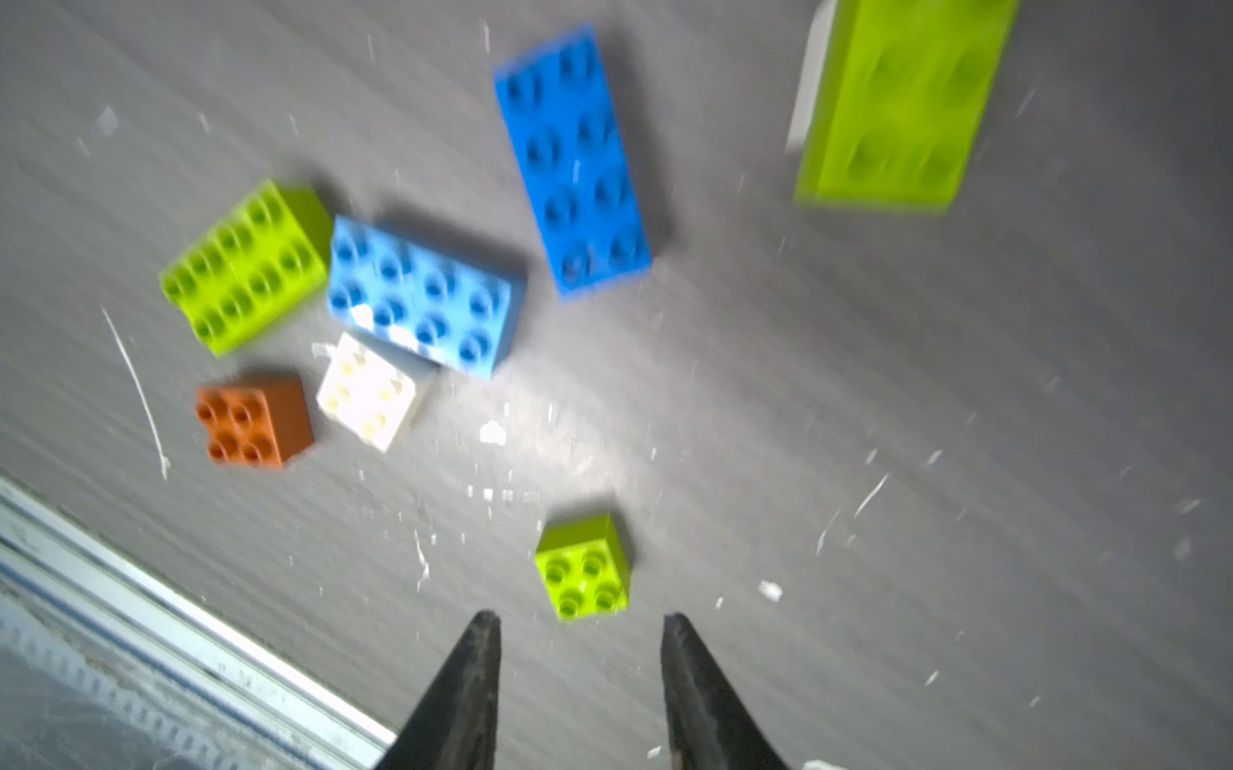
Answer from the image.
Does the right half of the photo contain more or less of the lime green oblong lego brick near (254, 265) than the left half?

less

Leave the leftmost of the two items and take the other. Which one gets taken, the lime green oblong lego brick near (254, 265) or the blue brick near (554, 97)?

the blue brick

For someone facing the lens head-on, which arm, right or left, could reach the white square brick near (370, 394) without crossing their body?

right

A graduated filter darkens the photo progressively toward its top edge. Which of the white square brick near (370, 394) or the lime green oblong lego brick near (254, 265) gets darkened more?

the lime green oblong lego brick

